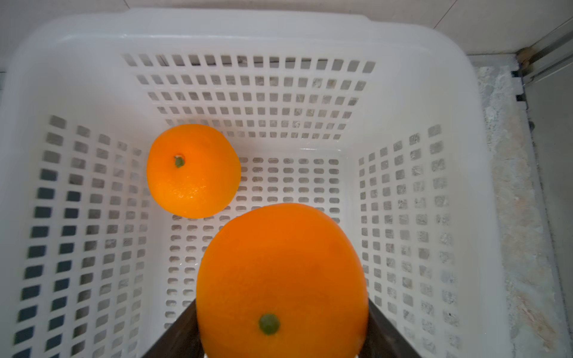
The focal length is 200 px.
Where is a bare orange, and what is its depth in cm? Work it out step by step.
Position in the image: (280, 263)
Endpoints: (197, 280), (365, 280)
Size in the image = 365 - 197 = 168 px
True size: about 6.3 cm
Distance from the camera = focal length * true size / size in the image = 200 * 6.3 / 168 = 7.5 cm
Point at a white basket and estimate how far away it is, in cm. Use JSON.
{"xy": [248, 34], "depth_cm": 12.1}
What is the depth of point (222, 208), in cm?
17.6
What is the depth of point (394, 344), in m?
0.064
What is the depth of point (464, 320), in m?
0.106
